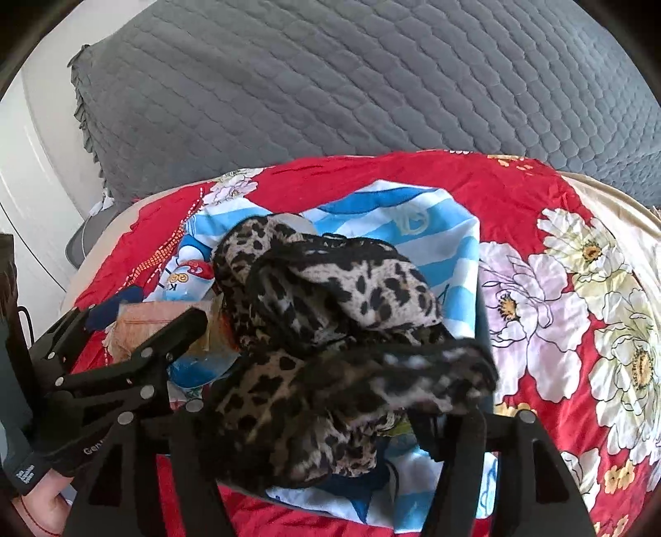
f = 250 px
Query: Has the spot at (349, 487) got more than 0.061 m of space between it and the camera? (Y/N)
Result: Y.
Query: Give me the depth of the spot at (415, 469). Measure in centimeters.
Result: I'd say 9.5 cm.
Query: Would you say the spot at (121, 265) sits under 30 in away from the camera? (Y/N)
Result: Y.
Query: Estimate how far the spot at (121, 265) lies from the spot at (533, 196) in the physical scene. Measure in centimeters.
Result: About 60.8 cm.
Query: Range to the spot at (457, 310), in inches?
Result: The depth is 5.3 in.
